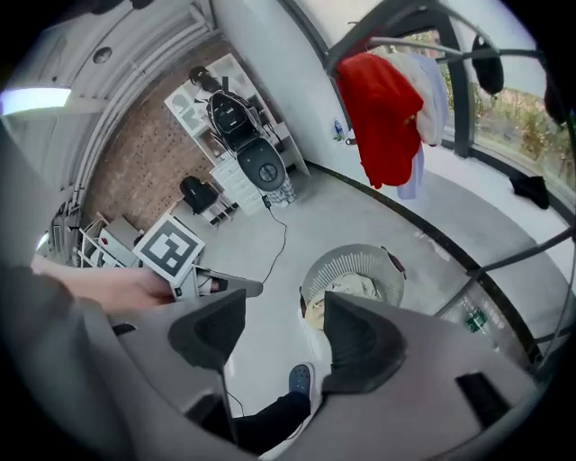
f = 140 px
> Relative to the camera, is the point at (344, 188) nearer than the point at (208, 239)?
yes
> How big is the depth gap between the point at (225, 175) and the point at (411, 226)? No need to be exact.
78 centimeters
> How far away from the viewer does the point at (280, 168) sit? No need to be exact.
108 centimeters
> Quick one: the point at (373, 211) nearer the lens than the point at (204, 203)?
yes
> How far off is the point at (373, 211) from the point at (225, 175)? No need to be exact.
151 centimeters
